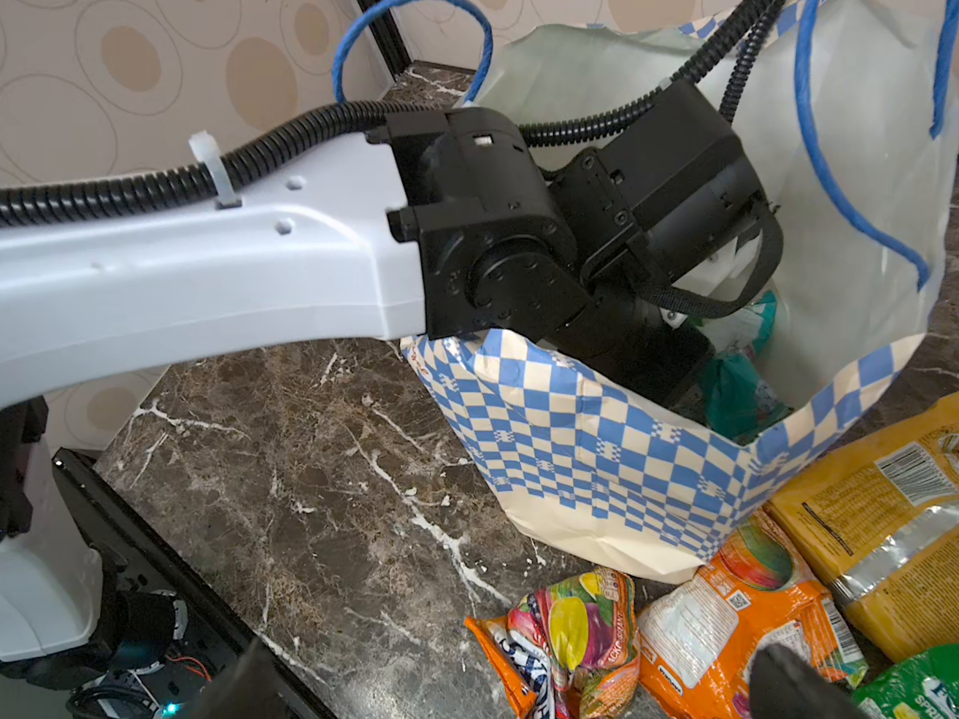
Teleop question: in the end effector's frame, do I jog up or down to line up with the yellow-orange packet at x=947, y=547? Move the gripper down.
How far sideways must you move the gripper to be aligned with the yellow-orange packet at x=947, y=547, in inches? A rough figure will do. 11 inches right.
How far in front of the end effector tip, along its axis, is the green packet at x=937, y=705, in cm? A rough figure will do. Roughly 12 centimetres.
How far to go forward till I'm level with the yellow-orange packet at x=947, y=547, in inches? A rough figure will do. 8 inches from the fingertips.
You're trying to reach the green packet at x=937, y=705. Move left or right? The green packet at x=937, y=705? right.
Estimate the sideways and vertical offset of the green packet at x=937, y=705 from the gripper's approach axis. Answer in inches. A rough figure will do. Move the gripper 10 inches right and 8 inches down.
